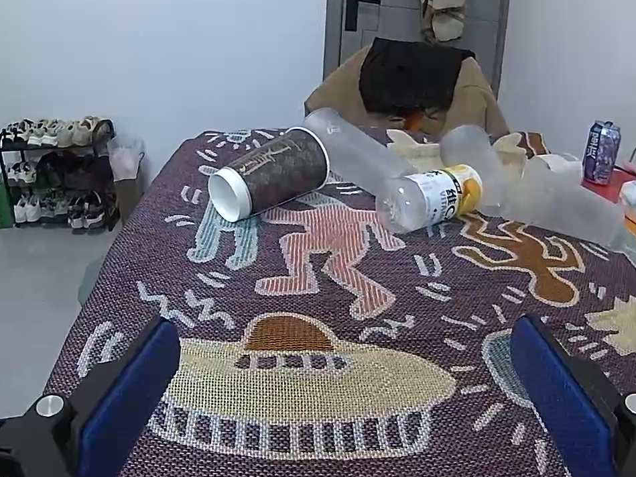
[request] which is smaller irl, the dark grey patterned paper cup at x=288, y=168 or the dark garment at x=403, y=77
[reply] the dark grey patterned paper cup
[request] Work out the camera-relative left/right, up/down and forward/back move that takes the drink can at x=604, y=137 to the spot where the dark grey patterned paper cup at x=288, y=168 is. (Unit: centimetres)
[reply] left by 54.0 centimetres / down by 7.8 centimetres / back by 15.5 centimetres
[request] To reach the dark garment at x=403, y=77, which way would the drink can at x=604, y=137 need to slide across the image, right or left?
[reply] left
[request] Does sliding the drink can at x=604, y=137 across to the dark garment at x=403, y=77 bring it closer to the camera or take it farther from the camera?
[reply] farther
